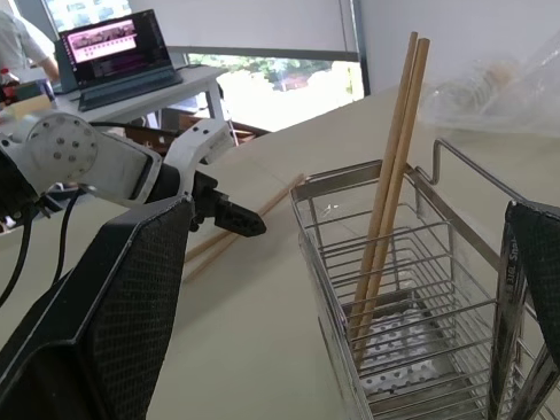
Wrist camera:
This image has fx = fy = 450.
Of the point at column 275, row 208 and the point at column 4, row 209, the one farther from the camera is the point at column 275, row 208.
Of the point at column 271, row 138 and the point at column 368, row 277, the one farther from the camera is the point at column 271, row 138.
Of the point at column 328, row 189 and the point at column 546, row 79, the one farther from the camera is the point at column 546, row 79.
